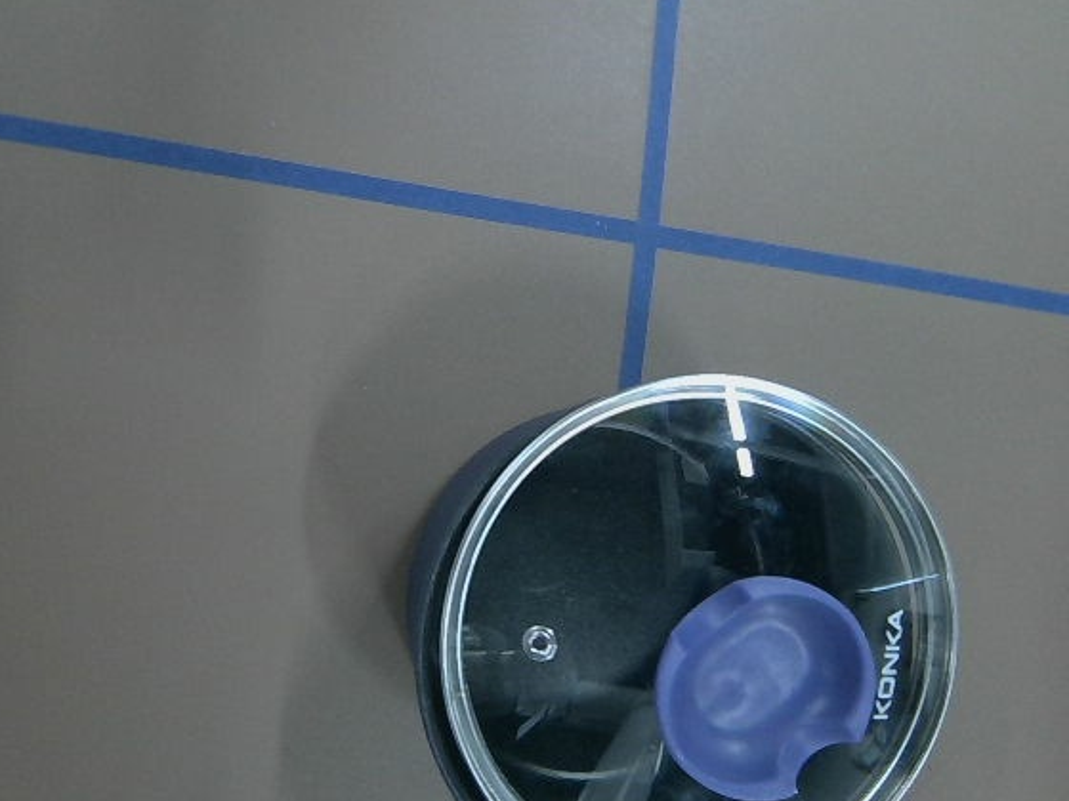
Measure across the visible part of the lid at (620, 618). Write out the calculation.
Physical size ~ 17.3 cm
Endpoints: (441, 618), (953, 618)
Size in the image = 953 - 441 = 512 px
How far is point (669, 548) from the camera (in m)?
0.367
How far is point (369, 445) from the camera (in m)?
0.362
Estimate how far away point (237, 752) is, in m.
0.350
